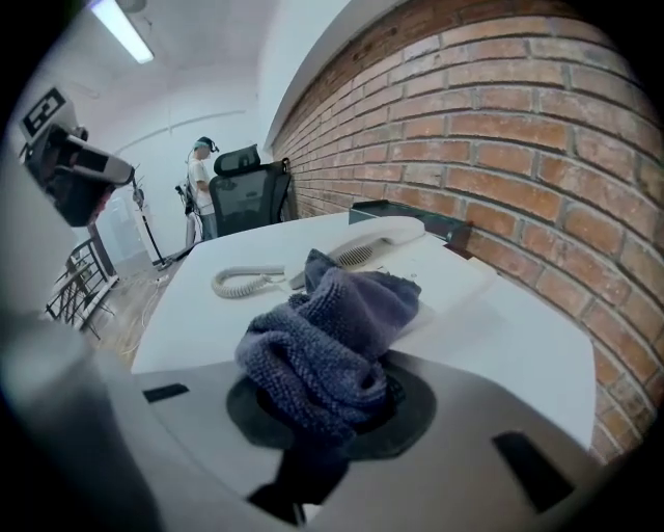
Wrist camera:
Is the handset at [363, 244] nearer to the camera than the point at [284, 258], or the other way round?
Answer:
handset at [363, 244]
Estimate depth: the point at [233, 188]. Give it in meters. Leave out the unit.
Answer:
0.875
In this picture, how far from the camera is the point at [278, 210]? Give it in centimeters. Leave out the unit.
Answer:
135.1
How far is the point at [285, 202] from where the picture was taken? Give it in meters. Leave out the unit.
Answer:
1.751
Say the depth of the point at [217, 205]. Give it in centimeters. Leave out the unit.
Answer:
89.8
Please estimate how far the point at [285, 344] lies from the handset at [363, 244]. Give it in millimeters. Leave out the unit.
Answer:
149
